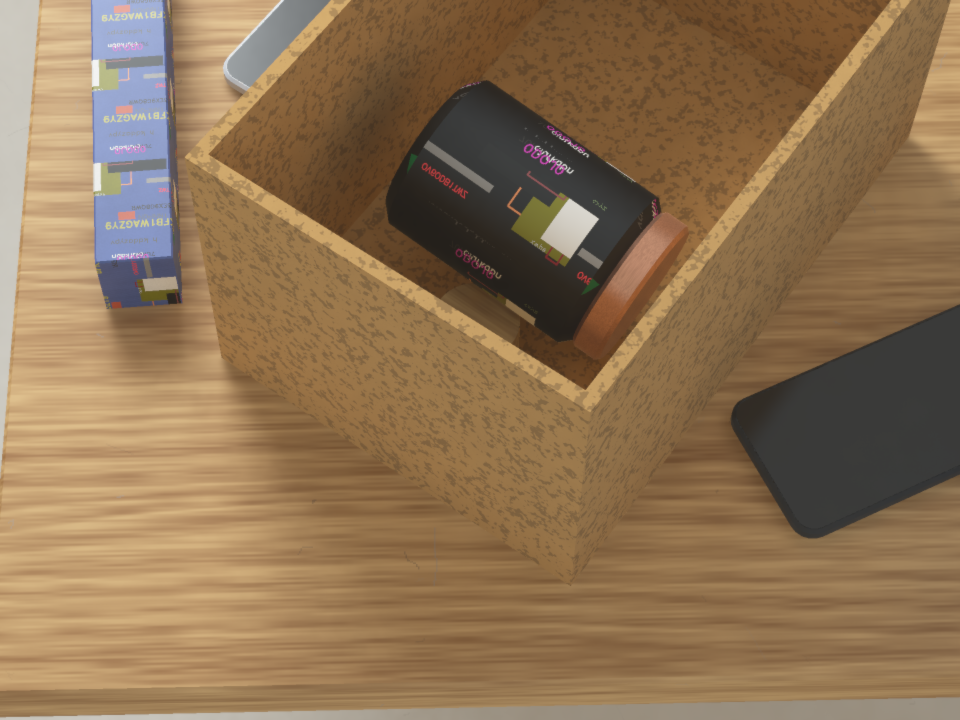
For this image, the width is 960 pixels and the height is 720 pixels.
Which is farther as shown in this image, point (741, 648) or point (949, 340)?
point (949, 340)

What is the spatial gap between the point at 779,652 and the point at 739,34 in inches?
12.89

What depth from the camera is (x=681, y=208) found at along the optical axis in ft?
3.696

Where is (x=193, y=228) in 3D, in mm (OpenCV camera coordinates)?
(-140, -64, 1122)

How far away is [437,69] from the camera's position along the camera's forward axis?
1.106 m

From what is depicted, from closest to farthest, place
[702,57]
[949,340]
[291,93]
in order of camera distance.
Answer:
1. [291,93]
2. [949,340]
3. [702,57]

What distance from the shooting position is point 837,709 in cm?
164.7

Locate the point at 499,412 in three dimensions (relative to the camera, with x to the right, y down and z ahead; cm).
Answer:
(0.8, 2.1, 93.7)

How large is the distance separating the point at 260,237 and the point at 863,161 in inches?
12.02

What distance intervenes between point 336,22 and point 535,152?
0.349 ft

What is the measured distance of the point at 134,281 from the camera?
107.9 cm

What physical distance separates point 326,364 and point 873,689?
0.931ft

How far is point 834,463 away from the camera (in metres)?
1.055

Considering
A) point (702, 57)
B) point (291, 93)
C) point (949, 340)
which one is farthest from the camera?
point (702, 57)

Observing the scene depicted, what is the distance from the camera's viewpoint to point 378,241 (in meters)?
1.116

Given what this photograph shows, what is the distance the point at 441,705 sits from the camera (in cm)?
103.2

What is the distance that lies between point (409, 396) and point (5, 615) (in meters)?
0.210

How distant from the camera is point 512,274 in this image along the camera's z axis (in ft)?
3.329

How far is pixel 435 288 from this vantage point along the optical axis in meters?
1.103

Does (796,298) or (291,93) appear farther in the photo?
(796,298)

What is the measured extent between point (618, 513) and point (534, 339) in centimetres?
10.2

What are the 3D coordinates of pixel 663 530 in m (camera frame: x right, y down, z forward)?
(0.083, 0.078, 1.047)
